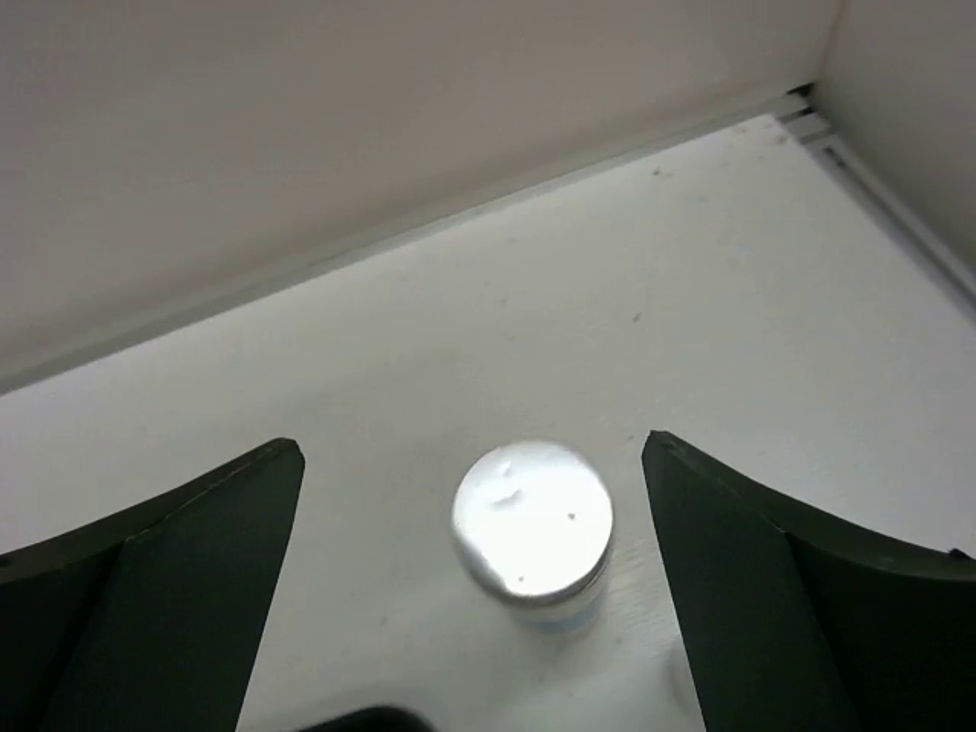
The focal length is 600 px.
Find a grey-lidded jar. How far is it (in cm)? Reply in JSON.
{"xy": [534, 507], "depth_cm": 21.1}
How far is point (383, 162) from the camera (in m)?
0.443
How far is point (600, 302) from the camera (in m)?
0.427
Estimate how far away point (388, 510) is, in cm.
37.5
